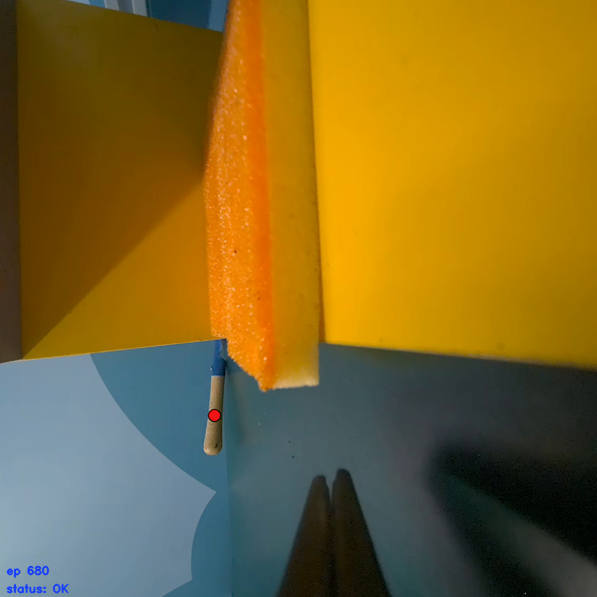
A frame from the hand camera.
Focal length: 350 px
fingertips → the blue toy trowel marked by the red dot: 15.5 inches
